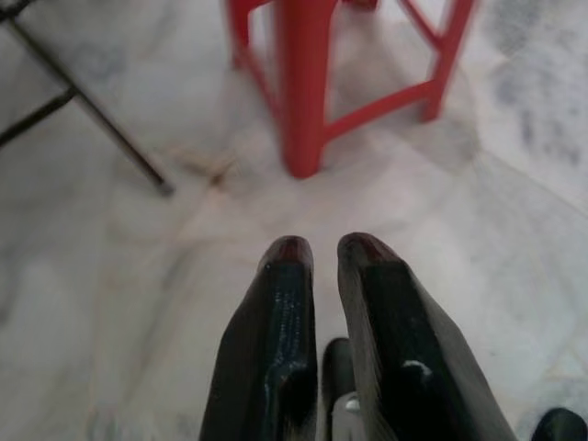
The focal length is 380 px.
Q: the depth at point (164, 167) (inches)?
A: 32.2
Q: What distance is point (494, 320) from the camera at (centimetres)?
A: 64.4
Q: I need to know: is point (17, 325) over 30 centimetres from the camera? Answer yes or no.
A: Yes.
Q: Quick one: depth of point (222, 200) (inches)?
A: 31.0
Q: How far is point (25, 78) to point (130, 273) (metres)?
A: 0.526
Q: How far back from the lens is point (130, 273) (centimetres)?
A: 78.8
